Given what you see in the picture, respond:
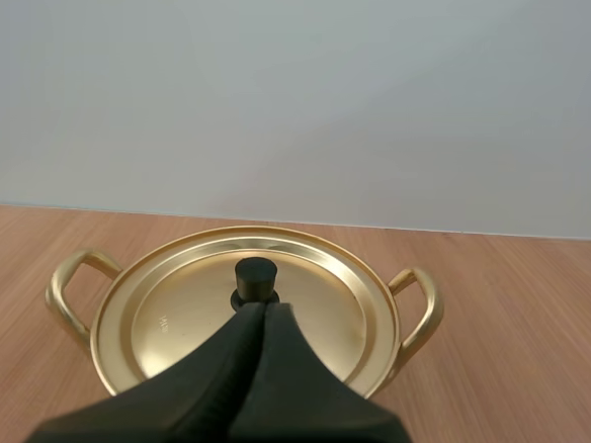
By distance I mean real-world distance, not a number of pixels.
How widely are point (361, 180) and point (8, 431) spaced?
34.5 centimetres

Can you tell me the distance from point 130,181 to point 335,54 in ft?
0.82

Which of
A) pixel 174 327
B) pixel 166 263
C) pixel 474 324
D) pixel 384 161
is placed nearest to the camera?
pixel 174 327

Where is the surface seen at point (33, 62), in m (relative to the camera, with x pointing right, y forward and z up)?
(-0.237, 0.362, 0.145)

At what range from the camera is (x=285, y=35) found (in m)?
0.34

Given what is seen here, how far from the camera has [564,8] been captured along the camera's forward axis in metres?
0.33

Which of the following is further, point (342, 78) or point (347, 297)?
point (342, 78)

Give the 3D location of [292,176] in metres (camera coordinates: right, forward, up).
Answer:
(-0.002, 0.420, 0.048)

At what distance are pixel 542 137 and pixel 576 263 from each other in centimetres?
14.3

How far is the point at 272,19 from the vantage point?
1.109 feet

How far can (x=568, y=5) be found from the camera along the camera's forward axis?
0.33 metres

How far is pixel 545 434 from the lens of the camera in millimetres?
242

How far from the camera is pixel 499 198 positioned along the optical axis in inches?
17.08

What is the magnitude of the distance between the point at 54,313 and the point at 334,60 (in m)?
0.29

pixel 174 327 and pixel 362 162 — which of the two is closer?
pixel 174 327

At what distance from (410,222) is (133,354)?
0.34m

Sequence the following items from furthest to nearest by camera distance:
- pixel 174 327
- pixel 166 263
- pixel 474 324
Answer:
1. pixel 474 324
2. pixel 166 263
3. pixel 174 327

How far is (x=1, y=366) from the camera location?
0.866 ft

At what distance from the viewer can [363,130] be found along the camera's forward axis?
0.39 metres

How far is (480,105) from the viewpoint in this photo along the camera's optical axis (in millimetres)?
376

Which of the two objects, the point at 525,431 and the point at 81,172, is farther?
the point at 81,172

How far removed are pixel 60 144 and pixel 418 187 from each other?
376 mm

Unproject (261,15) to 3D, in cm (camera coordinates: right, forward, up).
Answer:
(-2.9, 33.6, 17.7)
